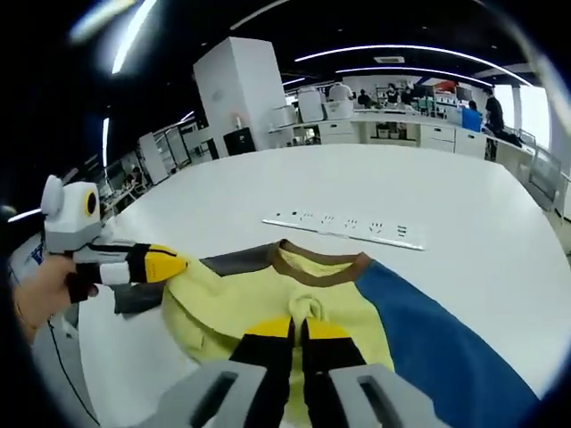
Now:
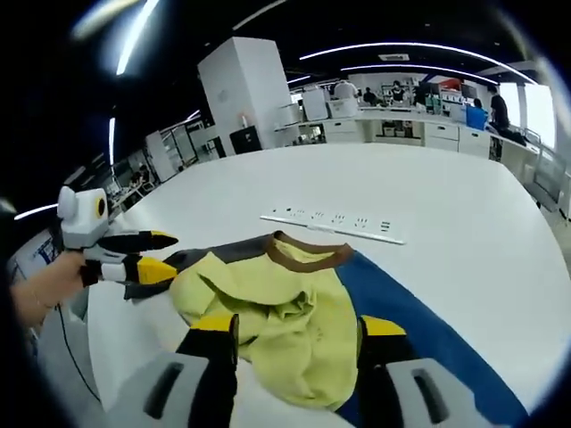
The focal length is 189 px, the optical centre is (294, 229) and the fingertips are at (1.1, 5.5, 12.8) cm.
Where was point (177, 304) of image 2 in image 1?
[170, 323]
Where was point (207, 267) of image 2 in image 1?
[203, 282]
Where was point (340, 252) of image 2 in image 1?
[357, 263]
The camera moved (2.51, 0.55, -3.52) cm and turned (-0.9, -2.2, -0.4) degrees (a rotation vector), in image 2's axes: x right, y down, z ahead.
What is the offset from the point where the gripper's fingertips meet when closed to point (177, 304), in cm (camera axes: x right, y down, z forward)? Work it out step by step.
In image 1: (170, 323)
Lens distortion: too large to triangulate
Estimated depth ≈ 22.1 cm
Right of the camera ≈ -17.2 cm
Down from the camera ≈ 11.0 cm
Offset = (right, down, depth) − fingertips = (-17.2, 11.0, 22.1) − (1.1, 5.5, 12.8) = (-18.3, 5.5, 9.3) cm
Between the fingers? no
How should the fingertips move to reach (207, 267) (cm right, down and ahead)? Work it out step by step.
In image 1: (203, 282)
Lens distortion: too large to triangulate
Estimated depth ≈ 24.7 cm
Right of the camera ≈ -12.5 cm
Down from the camera ≈ 5.5 cm
Offset = (right, down, depth) − fingertips = (-12.5, 5.5, 24.7) − (1.1, 5.5, 12.8) = (-13.6, 0.0, 11.9) cm
Between the fingers? no
